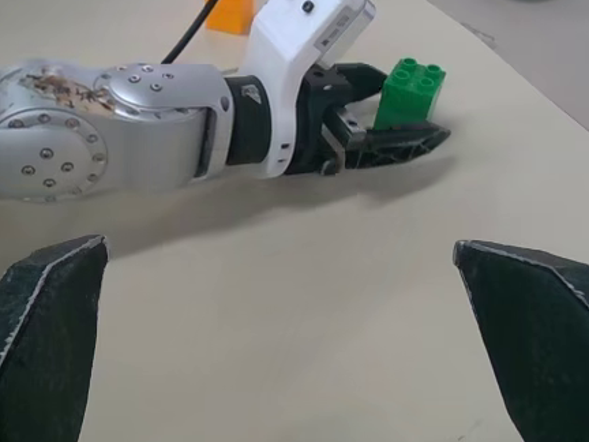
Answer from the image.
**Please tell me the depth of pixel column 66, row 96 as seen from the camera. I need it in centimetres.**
The camera is 22.2 cm from pixel column 66, row 96.

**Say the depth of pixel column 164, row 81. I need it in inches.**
About 9.6 in.

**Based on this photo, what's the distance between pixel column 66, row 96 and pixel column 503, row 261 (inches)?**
Roughly 7.7 in.

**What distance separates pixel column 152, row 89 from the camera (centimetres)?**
Depth: 23.8 cm.

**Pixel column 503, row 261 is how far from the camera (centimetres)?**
It's 9.1 cm away.

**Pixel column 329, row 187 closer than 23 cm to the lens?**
No

